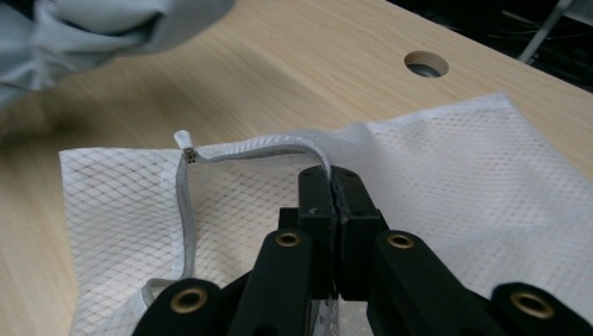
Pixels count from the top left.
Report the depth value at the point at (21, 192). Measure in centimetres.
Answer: ~24.4 cm
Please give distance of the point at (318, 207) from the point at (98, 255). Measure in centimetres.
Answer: ~16.4 cm
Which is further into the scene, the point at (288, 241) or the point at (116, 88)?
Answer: the point at (116, 88)
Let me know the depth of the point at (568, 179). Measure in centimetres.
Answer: ~24.8 cm
